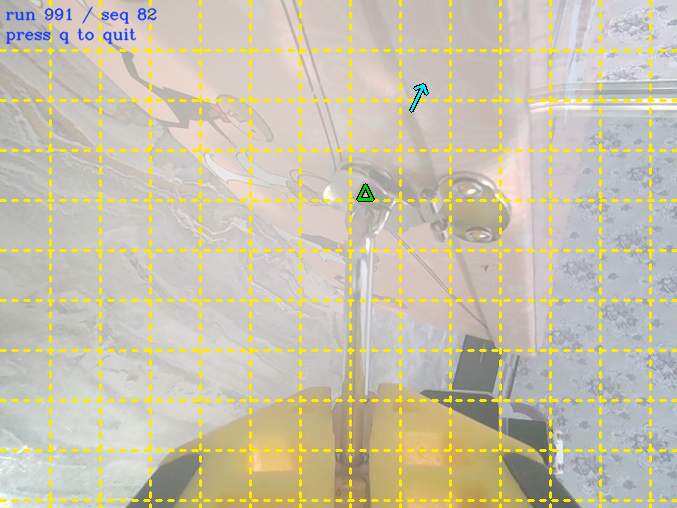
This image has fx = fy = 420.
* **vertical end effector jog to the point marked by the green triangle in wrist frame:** Up by 4.7 cm.
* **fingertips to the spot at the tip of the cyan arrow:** 6.9 cm.
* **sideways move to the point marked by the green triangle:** Right by 0.3 cm.
